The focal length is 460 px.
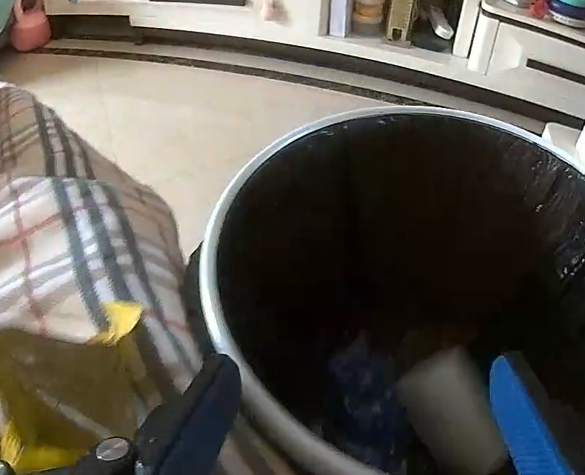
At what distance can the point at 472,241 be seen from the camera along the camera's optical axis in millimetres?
266

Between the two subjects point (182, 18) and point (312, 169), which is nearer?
point (312, 169)

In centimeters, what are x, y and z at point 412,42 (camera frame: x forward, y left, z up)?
(120.6, -33.3, 56.7)

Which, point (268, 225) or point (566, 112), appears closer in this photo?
point (268, 225)

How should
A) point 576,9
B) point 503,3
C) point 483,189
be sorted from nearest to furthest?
point 483,189 → point 576,9 → point 503,3

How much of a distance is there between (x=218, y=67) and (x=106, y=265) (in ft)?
4.21

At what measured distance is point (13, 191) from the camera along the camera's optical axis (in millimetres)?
217

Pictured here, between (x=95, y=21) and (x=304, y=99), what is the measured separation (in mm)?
895

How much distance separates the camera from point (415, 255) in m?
0.28

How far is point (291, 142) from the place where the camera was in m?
0.21

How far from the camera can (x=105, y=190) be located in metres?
0.23

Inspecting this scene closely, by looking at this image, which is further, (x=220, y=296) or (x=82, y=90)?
(x=82, y=90)

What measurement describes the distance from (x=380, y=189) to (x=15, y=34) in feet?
5.92

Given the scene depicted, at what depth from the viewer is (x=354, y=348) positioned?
29.5 centimetres

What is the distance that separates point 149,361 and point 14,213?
0.408ft

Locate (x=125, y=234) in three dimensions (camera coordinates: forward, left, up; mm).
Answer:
(198, 76, 2)

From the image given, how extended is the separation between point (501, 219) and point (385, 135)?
8.7 cm

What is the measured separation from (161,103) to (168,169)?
0.961 ft

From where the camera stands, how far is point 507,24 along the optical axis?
3.243 ft

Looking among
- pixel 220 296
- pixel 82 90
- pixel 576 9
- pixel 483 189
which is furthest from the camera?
pixel 82 90

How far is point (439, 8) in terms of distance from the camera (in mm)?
1264

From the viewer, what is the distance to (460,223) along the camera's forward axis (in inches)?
10.39

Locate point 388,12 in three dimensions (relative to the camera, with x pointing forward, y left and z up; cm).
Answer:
(117.2, -25.5, 64.3)
